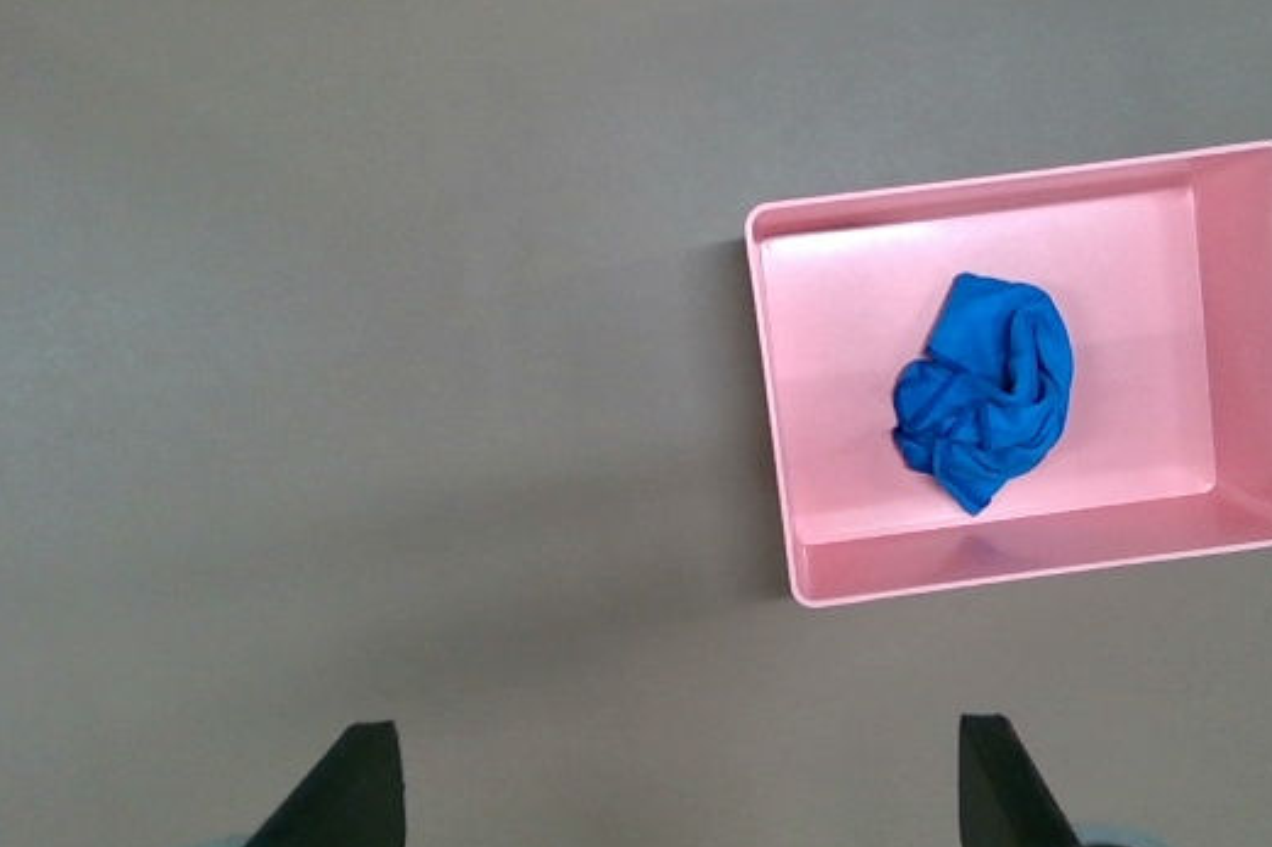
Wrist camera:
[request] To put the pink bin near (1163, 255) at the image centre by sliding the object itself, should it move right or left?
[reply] left
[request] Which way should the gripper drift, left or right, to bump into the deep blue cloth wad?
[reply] right
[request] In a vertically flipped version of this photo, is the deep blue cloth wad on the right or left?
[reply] right
